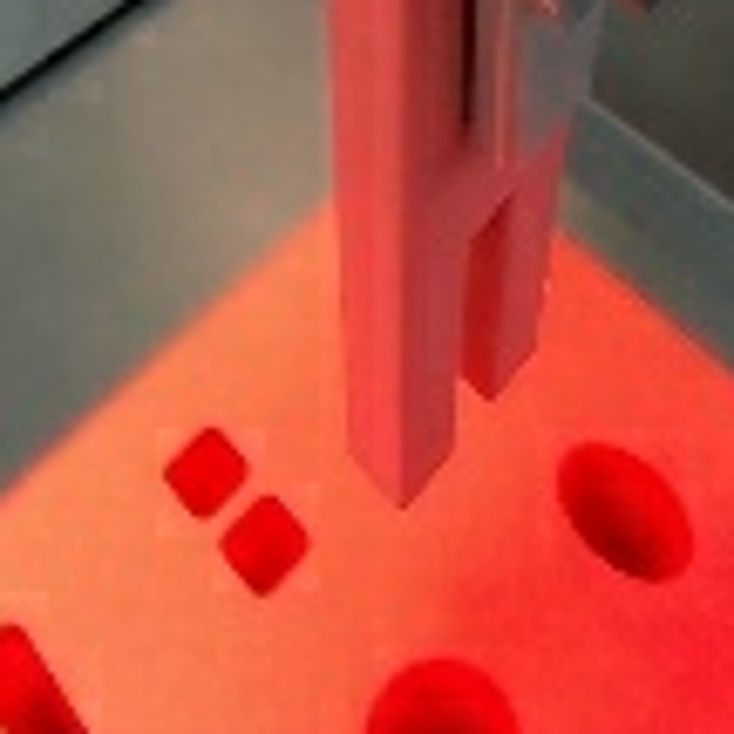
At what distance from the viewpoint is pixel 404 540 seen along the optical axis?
0.913 feet

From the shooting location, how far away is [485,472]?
28.7 centimetres

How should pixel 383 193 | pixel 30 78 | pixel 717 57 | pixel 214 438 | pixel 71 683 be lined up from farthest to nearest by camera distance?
1. pixel 30 78
2. pixel 717 57
3. pixel 214 438
4. pixel 71 683
5. pixel 383 193

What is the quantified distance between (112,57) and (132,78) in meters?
0.015

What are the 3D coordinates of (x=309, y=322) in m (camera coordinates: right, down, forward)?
(-0.017, -0.010, 0.316)

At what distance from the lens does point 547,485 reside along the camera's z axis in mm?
283

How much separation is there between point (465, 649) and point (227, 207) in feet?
0.649

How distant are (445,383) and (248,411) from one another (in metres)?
0.131

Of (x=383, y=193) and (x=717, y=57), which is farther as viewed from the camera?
(x=717, y=57)

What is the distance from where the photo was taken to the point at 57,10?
1.500 feet

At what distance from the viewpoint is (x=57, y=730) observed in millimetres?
299

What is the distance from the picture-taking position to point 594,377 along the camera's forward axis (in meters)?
0.300

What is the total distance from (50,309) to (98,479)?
0.116 metres

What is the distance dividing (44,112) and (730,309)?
0.930 ft

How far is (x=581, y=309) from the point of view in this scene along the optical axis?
312mm

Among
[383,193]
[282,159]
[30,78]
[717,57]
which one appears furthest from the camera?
[30,78]

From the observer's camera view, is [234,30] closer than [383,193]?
No

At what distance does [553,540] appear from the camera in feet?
0.904

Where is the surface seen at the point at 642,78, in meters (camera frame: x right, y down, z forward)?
(0.109, -0.085, 0.409)

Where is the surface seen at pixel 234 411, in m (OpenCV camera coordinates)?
(-0.037, 0.009, 0.302)

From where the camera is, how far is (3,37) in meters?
0.447

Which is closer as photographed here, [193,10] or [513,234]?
[513,234]
